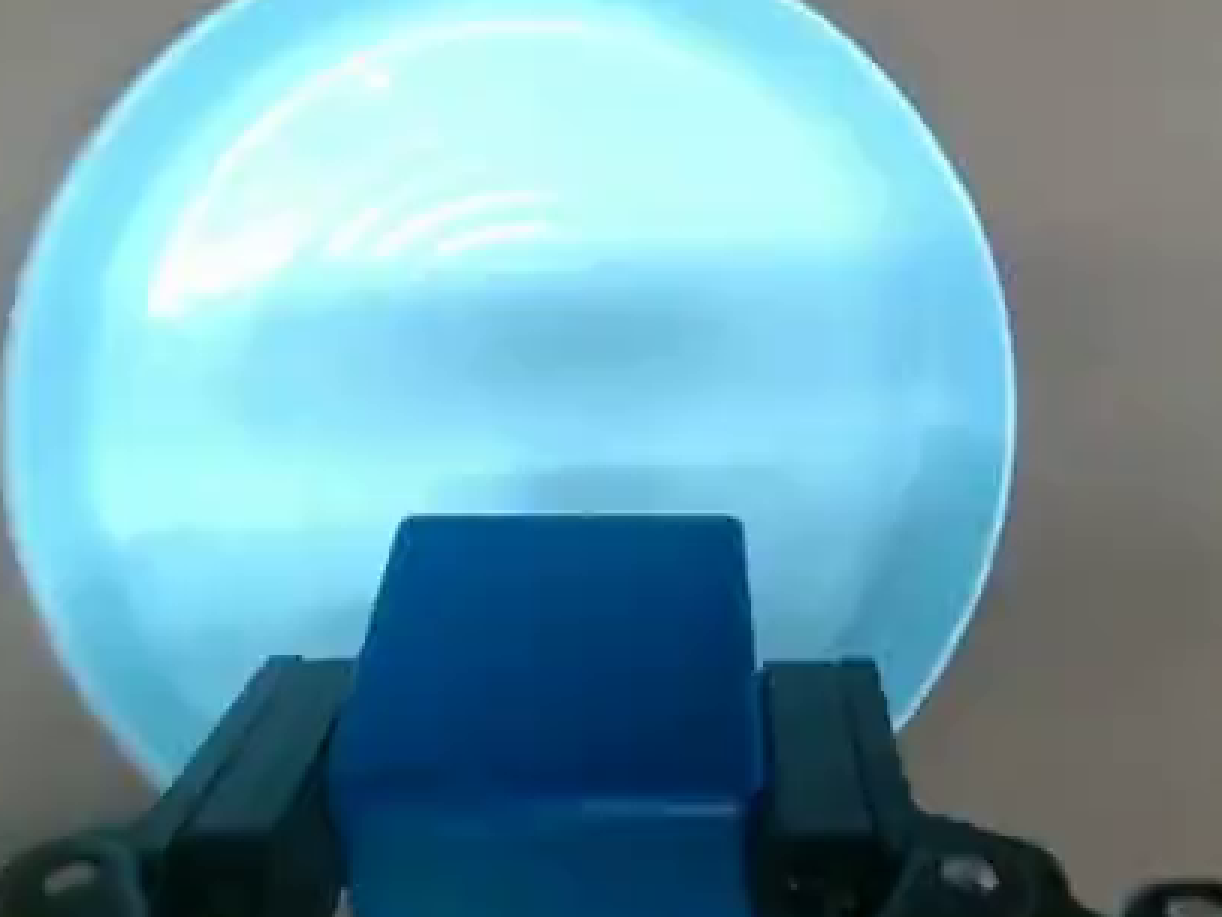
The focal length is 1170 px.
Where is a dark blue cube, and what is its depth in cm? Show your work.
Position in the image: (571, 767)
Opposite edges: (330, 775), (761, 775)
Size in pixels = 761 - 330 = 431 px
Actual size ≈ 4.3 cm
Depth = focal length × actual size / size in pixels = 1170 × 4.3 / 431 = 11.7 cm
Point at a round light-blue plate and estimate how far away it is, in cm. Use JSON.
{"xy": [511, 257], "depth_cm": 22.8}
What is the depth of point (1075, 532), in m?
0.253
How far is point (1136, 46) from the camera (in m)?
0.250
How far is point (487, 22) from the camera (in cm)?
22.4
